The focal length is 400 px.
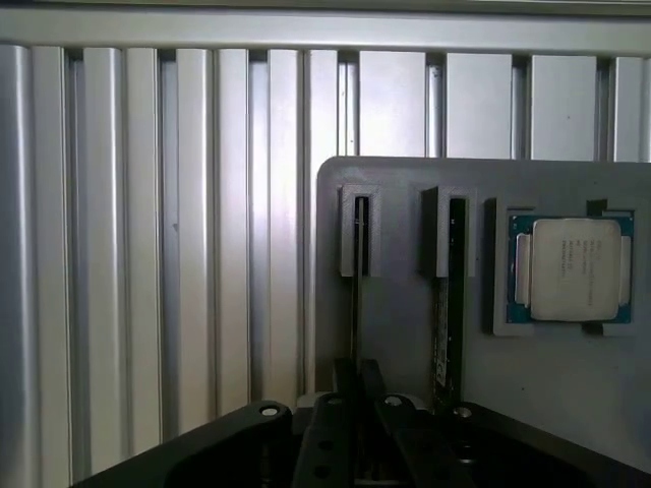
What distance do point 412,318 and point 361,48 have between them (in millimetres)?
123

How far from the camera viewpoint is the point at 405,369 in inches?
6.96

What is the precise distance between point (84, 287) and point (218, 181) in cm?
7.5

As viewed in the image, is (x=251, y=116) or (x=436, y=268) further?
(x=251, y=116)

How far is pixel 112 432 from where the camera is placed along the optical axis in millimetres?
175

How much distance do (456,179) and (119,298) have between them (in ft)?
0.514

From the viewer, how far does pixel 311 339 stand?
0.180m

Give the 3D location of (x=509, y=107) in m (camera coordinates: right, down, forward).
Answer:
(0.084, -0.065, 0.182)

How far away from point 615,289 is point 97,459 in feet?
0.775

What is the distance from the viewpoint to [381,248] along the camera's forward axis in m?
0.176

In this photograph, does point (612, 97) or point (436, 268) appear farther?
point (612, 97)

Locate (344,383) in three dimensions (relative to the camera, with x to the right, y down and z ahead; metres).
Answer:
(0.006, 0.042, 0.125)

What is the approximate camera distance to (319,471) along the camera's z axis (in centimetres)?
7.8

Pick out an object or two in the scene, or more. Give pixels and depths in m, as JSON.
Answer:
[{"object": "tray", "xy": [402, 325], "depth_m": 0.176}, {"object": "ram", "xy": [359, 304], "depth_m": 0.169}]

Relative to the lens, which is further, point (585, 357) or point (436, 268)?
point (585, 357)

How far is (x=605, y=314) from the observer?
167mm

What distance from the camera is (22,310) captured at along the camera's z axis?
172 millimetres

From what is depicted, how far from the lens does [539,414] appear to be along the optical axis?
7.10 inches
